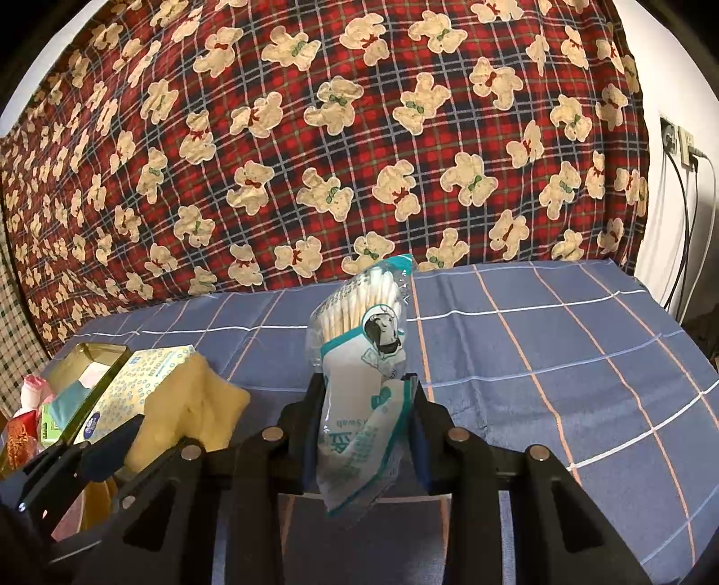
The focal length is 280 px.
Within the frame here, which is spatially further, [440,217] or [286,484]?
[440,217]

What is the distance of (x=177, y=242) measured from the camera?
34.5 centimetres

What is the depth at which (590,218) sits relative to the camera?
0.985 ft

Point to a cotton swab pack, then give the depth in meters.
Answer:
(360, 360), 0.096 meters

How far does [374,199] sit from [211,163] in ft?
0.728

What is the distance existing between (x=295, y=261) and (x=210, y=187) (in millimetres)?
163

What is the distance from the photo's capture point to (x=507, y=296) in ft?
0.943

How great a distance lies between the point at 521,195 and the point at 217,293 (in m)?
0.475

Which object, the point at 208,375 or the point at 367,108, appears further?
the point at 367,108

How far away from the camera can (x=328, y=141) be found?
284 millimetres

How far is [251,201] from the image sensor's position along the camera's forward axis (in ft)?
1.052

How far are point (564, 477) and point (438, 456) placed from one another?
1.57 inches

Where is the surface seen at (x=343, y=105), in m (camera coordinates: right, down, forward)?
(-0.023, -0.238, 0.257)

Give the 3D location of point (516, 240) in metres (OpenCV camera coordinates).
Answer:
(0.215, -0.098, 0.336)

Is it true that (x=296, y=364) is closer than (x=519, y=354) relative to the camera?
No

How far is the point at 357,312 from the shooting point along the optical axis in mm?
120

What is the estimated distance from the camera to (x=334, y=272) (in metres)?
0.388

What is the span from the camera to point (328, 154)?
0.966 feet
